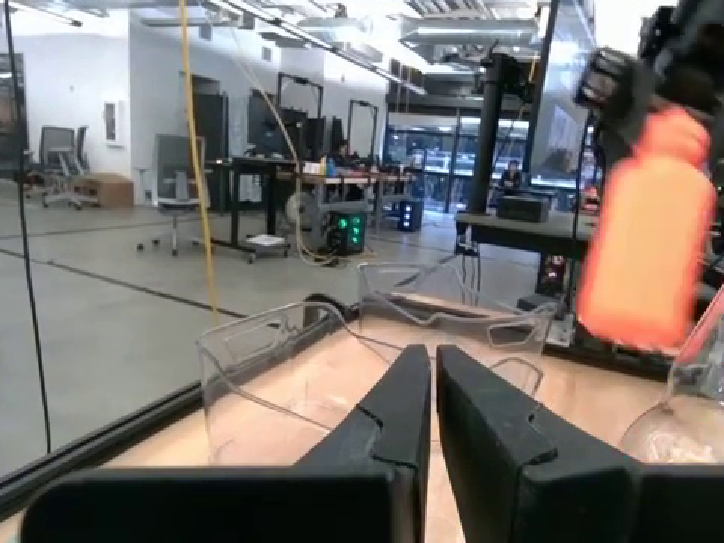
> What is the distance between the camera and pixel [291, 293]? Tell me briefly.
The z-distance from the camera to pixel [291, 293] is 3.76 m.
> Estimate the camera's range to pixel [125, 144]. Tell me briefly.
The camera is separated from pixel [125, 144] by 5.67 m.
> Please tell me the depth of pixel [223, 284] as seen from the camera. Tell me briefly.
The z-distance from the camera to pixel [223, 284] is 3.83 m.
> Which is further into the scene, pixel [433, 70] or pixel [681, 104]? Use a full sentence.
In this photo, of pixel [433, 70] and pixel [681, 104], the more distant one is pixel [433, 70].
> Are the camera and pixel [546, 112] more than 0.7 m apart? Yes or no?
yes
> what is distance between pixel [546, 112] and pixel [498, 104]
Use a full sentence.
A straight line from pixel [546, 112] to pixel [498, 104] would be 0.16 m long.
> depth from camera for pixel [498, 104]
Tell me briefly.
The depth at pixel [498, 104] is 1.23 m.
